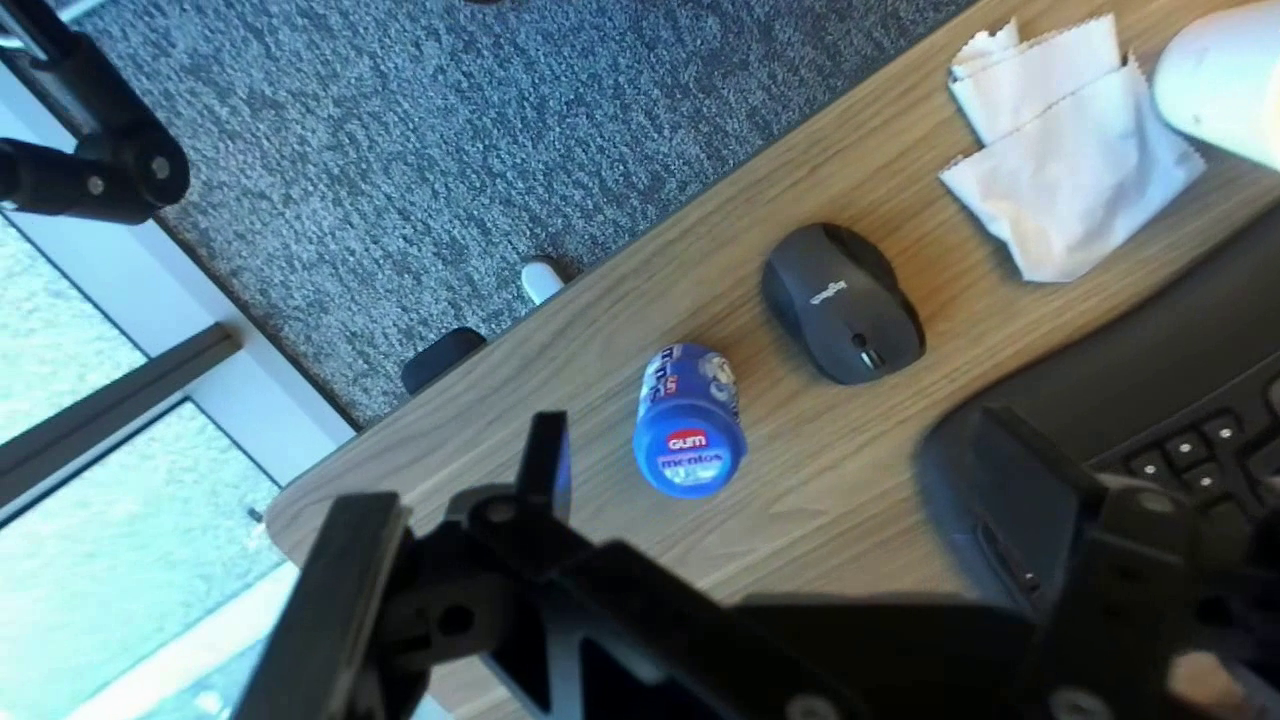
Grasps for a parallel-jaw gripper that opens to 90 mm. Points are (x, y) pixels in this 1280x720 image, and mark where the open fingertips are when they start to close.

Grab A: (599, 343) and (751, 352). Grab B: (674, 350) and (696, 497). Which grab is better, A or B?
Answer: B

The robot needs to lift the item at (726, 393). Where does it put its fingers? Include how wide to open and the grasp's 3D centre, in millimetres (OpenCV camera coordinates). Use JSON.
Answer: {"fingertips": [[618, 422], [764, 431]], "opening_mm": 79, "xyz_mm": [29, 36, 396]}

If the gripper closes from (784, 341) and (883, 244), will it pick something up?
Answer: Yes

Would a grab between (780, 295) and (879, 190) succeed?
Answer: No

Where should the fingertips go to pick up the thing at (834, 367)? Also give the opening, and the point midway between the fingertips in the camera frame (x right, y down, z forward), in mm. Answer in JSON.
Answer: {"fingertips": [[781, 351], [907, 255]], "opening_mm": 88, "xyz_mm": [118, -32, 423]}

